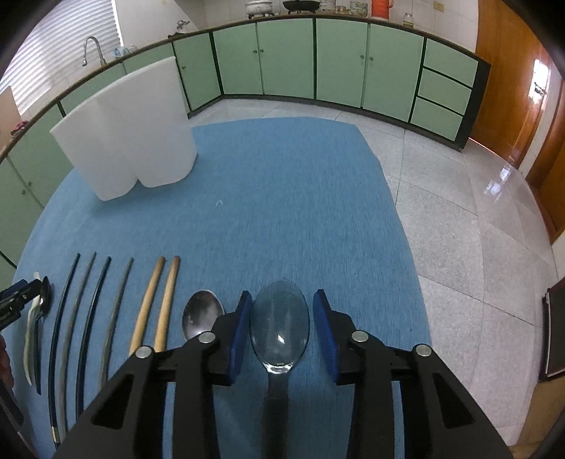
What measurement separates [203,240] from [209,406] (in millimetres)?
130

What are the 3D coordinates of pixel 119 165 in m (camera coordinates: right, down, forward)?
(-0.166, -0.077, 0.165)

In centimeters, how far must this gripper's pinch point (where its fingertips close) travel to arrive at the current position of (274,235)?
5.0

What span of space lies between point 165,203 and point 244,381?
0.566 ft

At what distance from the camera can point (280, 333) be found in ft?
0.343

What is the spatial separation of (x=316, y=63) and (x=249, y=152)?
149.7 centimetres

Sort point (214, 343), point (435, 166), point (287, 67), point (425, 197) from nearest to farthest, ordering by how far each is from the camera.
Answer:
1. point (214, 343)
2. point (425, 197)
3. point (435, 166)
4. point (287, 67)

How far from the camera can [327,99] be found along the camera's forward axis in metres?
1.361

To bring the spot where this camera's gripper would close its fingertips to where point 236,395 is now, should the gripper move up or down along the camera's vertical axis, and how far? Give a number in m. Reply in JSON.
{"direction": "down", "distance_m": 0.051}

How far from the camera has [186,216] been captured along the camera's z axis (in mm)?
176

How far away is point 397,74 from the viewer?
0.937m

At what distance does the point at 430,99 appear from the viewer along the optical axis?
94.8 cm

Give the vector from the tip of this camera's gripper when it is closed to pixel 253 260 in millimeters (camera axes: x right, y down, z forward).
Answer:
(-22, -23, 19)

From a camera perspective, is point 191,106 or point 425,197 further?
point 191,106

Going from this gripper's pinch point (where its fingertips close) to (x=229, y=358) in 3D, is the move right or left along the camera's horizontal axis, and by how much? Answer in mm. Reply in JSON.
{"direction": "left", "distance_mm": 20}

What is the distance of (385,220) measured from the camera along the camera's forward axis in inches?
6.37

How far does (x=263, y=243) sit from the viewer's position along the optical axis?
0.511 ft

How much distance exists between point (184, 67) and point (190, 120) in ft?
1.565

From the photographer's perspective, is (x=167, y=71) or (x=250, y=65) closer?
(x=167, y=71)

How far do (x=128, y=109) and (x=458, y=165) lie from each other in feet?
5.201

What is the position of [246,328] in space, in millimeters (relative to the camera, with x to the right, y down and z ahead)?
(-18, 43, 100)

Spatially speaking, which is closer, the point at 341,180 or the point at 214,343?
the point at 214,343

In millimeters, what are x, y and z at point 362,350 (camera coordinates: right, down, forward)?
(29, 40, 68)

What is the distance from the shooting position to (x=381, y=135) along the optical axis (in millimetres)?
1161

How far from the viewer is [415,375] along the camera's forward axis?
5.3 cm

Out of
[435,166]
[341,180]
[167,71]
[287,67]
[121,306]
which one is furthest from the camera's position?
[287,67]

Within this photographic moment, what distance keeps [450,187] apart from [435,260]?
535 mm
